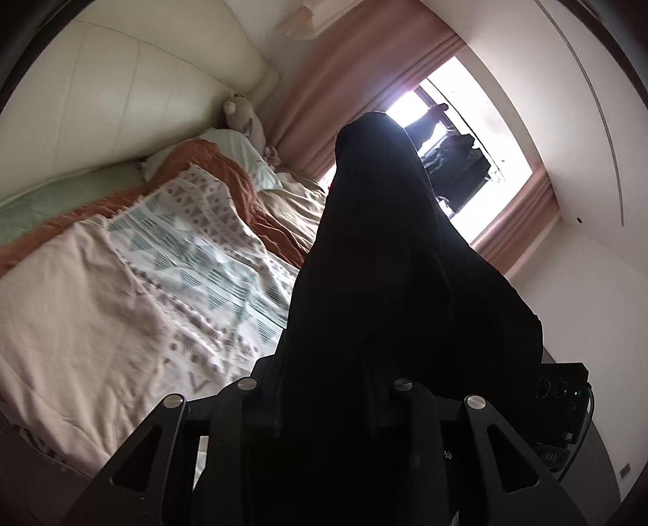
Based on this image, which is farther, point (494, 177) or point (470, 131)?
point (494, 177)

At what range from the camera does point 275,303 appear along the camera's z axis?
2.381 feet

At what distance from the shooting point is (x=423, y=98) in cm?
199.1

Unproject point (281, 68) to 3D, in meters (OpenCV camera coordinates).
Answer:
(-0.276, -1.402, 1.261)

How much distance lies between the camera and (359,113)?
4.533ft

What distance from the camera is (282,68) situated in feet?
4.137

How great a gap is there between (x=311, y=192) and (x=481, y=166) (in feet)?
5.512

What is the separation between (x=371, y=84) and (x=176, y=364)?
69.73 inches

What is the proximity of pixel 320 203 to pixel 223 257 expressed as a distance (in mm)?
976

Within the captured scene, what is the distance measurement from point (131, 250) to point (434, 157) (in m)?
2.432

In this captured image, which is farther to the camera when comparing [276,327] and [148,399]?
[276,327]

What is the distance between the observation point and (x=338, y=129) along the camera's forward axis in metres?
1.447

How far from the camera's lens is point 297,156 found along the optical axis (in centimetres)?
155.4

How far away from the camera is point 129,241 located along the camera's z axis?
0.445 m

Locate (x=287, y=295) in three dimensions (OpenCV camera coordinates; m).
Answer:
(-0.109, 0.067, 0.777)

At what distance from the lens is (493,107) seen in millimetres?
1442

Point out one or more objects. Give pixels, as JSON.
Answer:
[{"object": "black garment", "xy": [385, 263]}]

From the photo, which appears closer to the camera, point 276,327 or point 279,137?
point 276,327
